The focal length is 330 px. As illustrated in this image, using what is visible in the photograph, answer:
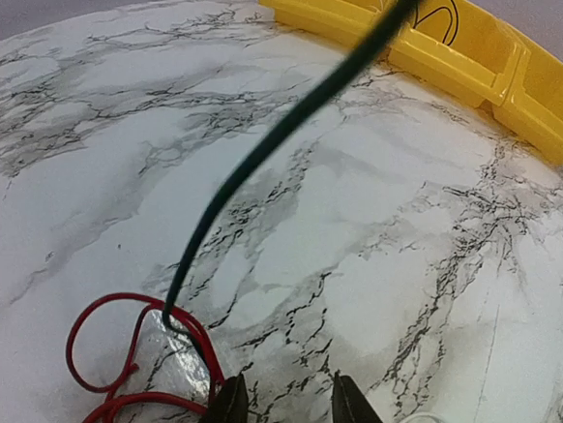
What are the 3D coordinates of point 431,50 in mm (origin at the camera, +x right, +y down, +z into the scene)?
(130, -141, 242)

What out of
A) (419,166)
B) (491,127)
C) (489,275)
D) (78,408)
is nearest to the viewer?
(78,408)

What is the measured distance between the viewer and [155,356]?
0.345 feet

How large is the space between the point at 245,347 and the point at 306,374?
0.082 feet

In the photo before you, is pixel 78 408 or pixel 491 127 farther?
pixel 491 127

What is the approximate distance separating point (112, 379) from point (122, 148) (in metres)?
0.116

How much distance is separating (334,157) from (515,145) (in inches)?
8.22

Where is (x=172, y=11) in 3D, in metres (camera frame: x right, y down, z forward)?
(-0.110, -0.203, 0.277)

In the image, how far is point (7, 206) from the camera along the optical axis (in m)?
0.125

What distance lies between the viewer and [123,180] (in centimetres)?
14.8

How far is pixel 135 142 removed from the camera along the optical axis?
0.163 m

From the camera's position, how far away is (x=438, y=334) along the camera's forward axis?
13.0cm

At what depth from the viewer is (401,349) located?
124 mm

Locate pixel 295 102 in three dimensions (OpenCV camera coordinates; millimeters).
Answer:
(9, -73, 210)

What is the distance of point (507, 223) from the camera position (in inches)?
7.30

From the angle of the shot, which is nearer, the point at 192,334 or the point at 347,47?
the point at 192,334

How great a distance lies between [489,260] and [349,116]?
12.9 cm

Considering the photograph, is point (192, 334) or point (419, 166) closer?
point (192, 334)

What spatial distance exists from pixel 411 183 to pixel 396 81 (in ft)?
0.418

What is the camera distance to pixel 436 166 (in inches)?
7.95

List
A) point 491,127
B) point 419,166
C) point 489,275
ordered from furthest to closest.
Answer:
point 491,127, point 419,166, point 489,275

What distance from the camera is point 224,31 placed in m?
0.261

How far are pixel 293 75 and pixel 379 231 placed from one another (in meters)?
0.140
